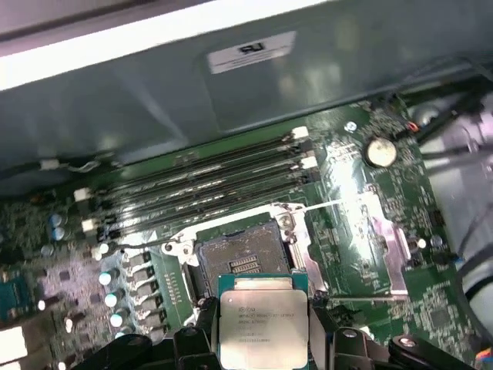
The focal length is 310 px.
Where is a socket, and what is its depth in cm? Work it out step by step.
Pixel: (243, 255)
Edge pixels: (201, 269), (283, 245)
Size in the image = √((283 − 201)² + (269 − 245)²) = 85 px
Real size ≈ 5.8 cm
Distance = focal length × real size ÷ size in the image = 310 × 5.8 ÷ 85 = 21.2 cm
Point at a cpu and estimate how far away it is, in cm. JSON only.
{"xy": [262, 327], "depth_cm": 14.6}
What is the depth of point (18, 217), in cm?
21.3
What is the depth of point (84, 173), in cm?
20.4
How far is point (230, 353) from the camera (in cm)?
14.6
